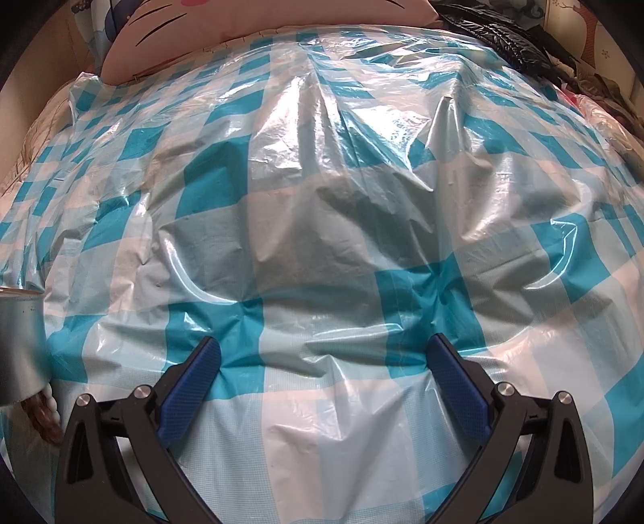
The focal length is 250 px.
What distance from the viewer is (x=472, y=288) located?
0.347 ft

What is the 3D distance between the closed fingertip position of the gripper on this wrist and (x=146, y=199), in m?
0.171

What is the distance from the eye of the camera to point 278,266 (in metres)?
0.112

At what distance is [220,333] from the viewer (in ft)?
0.350

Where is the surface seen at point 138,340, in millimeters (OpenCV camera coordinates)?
(-96, 36, 99)

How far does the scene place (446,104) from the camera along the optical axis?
0.459 ft

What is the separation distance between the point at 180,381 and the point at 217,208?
0.098 metres

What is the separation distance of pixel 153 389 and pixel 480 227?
0.161m

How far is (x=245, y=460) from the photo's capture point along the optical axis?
0.205ft

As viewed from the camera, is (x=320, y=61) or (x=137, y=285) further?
(x=320, y=61)

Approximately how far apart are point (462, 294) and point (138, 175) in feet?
0.866

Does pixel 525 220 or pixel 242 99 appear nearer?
pixel 525 220

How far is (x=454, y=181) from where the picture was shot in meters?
0.118

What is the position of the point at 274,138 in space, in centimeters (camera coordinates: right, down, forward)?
(-3.1, -8.4, 13.9)

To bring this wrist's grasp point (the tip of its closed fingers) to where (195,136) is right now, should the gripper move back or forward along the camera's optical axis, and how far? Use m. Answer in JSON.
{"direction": "forward", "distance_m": 0.041}

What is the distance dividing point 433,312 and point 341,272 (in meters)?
0.048

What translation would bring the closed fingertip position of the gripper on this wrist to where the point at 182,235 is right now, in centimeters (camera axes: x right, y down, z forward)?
(-8.5, -5.7, 0.1)

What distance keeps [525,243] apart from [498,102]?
0.237 meters

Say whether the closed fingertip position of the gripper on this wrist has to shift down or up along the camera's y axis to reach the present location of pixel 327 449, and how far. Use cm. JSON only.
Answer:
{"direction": "down", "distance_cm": 2.2}

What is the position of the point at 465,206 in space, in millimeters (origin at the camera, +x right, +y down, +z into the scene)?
(77, -35, 115)

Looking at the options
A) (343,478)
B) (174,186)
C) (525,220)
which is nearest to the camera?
(343,478)

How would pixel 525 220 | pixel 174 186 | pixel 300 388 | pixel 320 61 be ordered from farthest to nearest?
1. pixel 320 61
2. pixel 174 186
3. pixel 525 220
4. pixel 300 388

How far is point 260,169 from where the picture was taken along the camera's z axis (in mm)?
129

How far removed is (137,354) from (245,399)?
0.066 m

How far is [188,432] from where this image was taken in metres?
0.071

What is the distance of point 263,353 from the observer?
95 mm

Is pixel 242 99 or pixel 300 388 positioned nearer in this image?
pixel 300 388
